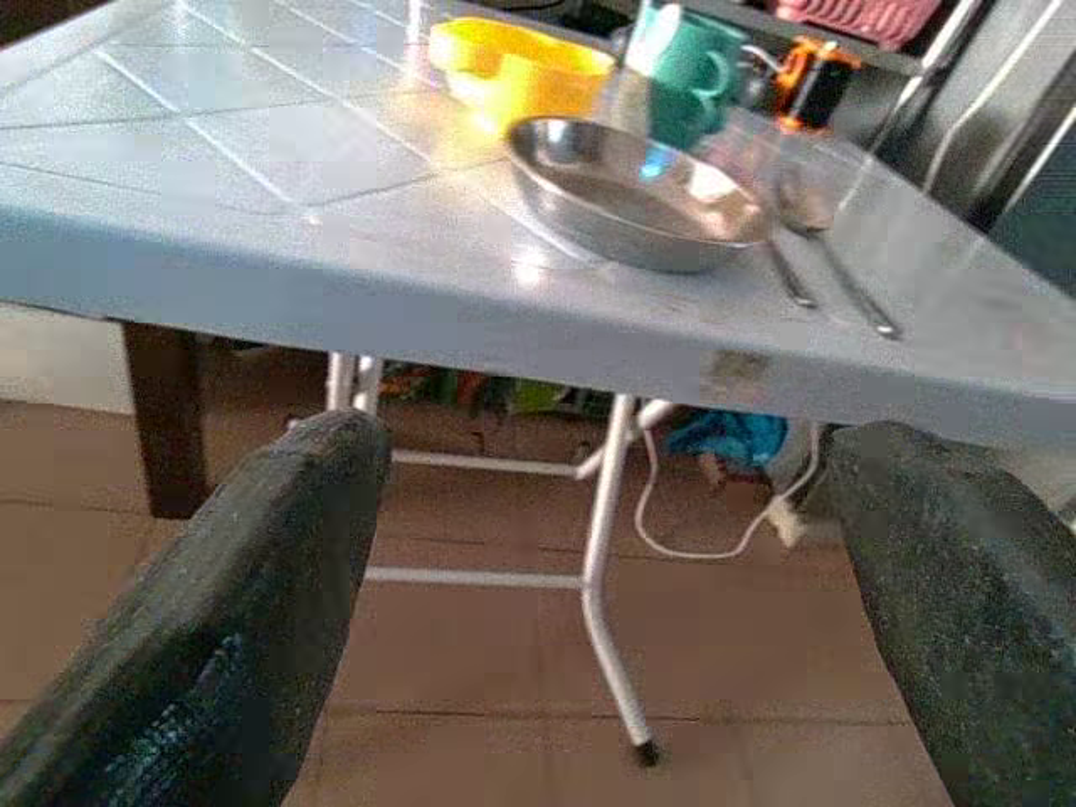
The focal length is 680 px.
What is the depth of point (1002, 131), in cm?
95.7
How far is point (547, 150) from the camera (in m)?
0.43
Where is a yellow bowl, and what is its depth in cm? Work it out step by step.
Location: (513, 74)
Edge pixels: (431, 58), (595, 102)
Apparent size = √((595 − 431)² + (102 − 58)²) = 170 px
Physical size ≈ 11.0 cm
Depth = focal length × physical size ÷ apparent size = 680 × 11.0 ÷ 170 = 44.0 cm
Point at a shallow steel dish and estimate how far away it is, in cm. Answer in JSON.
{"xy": [636, 200], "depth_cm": 44.0}
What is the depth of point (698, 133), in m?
0.52
